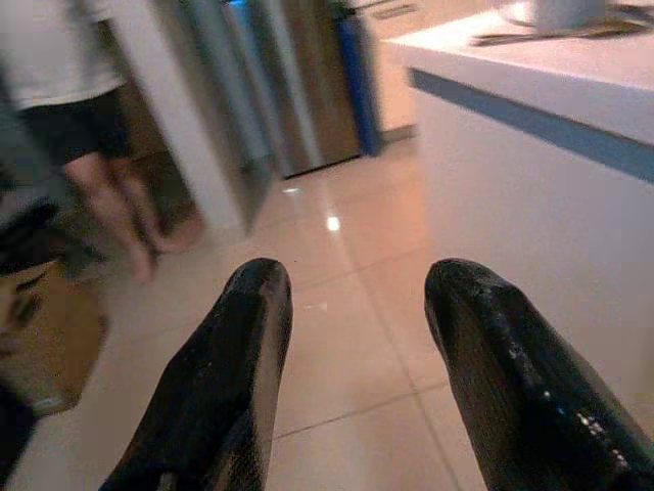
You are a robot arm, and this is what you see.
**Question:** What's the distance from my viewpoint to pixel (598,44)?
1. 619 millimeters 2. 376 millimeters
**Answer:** 2

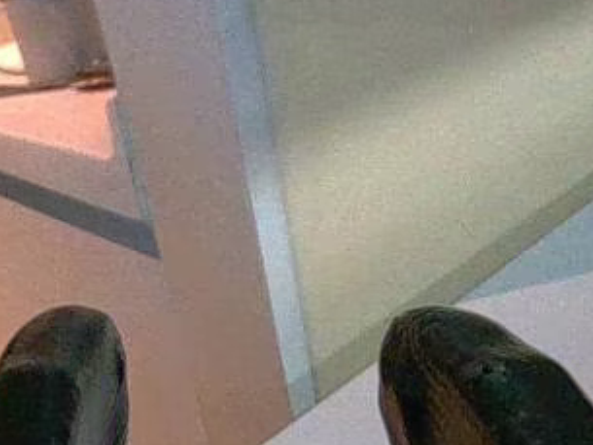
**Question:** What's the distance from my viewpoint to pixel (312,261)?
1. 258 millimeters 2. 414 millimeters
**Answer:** 2

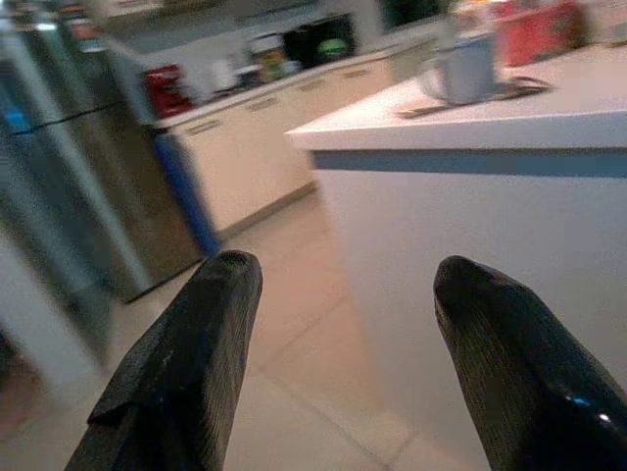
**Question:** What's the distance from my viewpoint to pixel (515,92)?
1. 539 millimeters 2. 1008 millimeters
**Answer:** 1

